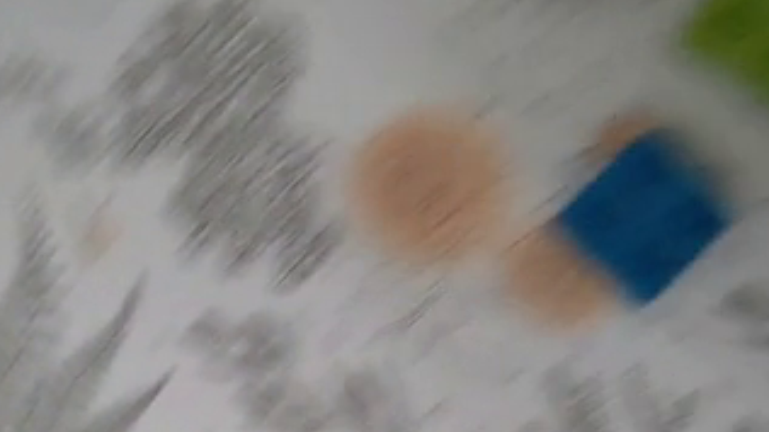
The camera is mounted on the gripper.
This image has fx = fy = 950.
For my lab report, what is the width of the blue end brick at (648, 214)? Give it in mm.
32 millimeters
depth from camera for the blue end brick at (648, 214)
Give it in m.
0.228 meters
